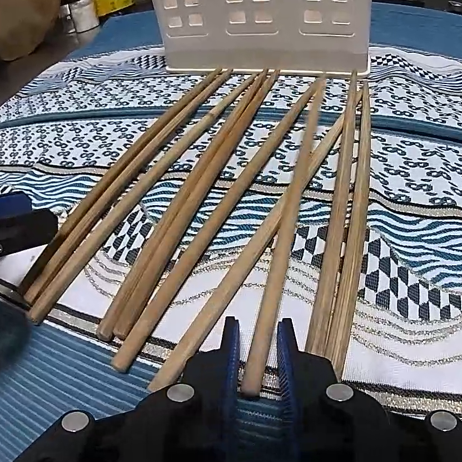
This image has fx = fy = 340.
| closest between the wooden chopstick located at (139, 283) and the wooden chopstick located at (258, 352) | the wooden chopstick located at (258, 352) |
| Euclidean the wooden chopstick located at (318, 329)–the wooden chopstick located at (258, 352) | 1.0 inches |
